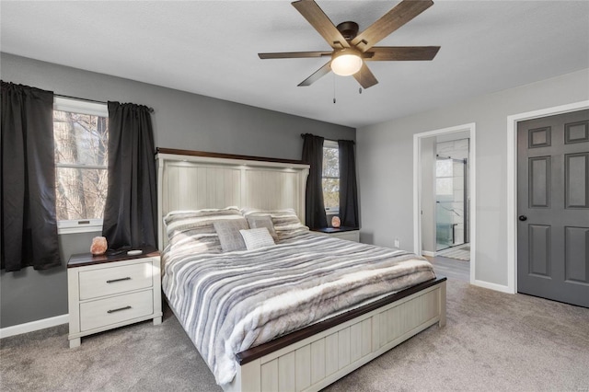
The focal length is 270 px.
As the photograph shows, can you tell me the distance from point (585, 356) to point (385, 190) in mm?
3156

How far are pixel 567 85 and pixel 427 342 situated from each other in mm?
3187

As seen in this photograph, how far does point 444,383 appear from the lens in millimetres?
1786

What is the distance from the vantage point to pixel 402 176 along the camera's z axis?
4598mm

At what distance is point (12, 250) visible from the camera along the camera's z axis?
2377 mm

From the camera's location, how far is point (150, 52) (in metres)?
2.46

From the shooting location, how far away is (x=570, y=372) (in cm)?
189

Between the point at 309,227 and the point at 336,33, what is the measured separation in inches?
124

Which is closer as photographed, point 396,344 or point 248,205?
point 396,344

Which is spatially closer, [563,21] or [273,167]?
[563,21]

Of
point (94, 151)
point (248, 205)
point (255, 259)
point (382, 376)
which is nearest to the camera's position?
point (382, 376)

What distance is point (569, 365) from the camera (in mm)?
1957

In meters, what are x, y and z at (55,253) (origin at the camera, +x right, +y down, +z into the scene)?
(-2.28, 0.55, 2.58)

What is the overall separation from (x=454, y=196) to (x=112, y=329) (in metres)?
6.61

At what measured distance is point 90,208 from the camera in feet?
9.45

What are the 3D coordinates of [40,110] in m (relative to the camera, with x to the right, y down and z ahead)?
(-2.38, -0.80, 2.54)

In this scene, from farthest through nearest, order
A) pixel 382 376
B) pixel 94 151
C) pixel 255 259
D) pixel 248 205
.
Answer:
pixel 248 205, pixel 94 151, pixel 255 259, pixel 382 376

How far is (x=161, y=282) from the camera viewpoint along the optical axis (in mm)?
2703

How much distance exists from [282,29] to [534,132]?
324 centimetres

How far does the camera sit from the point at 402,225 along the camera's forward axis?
15.1 feet

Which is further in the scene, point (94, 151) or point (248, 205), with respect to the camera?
point (248, 205)

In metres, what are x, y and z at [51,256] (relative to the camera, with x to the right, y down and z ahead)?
(-2.30, 0.57, 2.56)

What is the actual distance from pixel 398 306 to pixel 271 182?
7.73 feet
